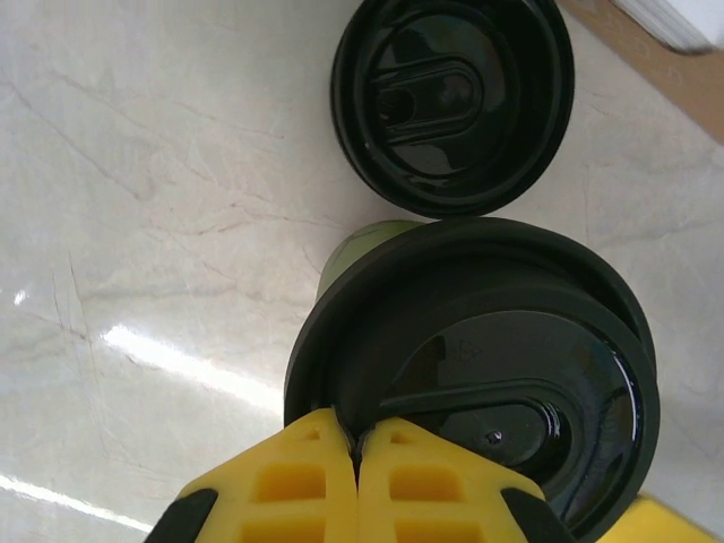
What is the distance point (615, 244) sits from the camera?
8.51 inches

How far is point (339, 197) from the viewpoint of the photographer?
0.635ft

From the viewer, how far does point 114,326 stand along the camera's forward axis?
19.5cm

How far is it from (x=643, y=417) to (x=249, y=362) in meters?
0.158

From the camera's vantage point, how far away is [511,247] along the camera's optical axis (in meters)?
0.093

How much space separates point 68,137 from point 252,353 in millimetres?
117

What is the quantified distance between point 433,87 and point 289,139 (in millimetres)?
62

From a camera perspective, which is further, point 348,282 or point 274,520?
point 348,282

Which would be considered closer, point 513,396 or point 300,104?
point 513,396

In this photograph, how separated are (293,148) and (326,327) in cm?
11.6

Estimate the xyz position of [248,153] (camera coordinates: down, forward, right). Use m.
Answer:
(-0.050, 0.184, -0.044)

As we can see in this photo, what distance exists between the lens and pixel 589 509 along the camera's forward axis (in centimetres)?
10.1

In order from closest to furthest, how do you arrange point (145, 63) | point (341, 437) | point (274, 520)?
1. point (274, 520)
2. point (341, 437)
3. point (145, 63)

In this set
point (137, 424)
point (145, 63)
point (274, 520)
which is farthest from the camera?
point (137, 424)

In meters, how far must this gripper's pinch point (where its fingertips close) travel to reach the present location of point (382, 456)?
0.022

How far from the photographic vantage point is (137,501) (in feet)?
0.715

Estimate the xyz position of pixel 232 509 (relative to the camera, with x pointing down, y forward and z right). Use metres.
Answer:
(0.032, 0.059, -0.016)

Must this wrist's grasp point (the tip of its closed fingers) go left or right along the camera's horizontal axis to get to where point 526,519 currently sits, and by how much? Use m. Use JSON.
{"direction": "right", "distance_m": 0.021}

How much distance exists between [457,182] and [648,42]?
0.092 m

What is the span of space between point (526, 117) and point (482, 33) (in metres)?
0.036

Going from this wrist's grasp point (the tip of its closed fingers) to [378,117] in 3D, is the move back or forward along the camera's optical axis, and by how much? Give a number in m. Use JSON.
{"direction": "forward", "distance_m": 0.071}

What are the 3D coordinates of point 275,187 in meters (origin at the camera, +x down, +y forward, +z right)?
(-0.036, 0.189, -0.034)

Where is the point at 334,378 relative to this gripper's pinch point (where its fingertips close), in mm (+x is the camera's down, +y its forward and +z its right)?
(-14, -3, -5)

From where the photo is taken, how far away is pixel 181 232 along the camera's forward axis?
188 mm

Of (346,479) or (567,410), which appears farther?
(567,410)

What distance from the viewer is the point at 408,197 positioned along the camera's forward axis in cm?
16.2

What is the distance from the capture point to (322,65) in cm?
17.9
